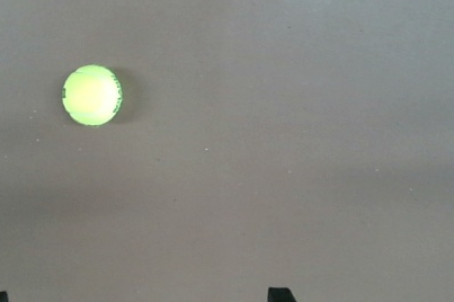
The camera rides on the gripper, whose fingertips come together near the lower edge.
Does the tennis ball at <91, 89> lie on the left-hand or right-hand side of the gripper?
left
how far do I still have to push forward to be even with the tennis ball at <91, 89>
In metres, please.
0.334 metres
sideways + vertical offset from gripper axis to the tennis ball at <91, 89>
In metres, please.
left by 0.077 metres, up by 0.084 metres
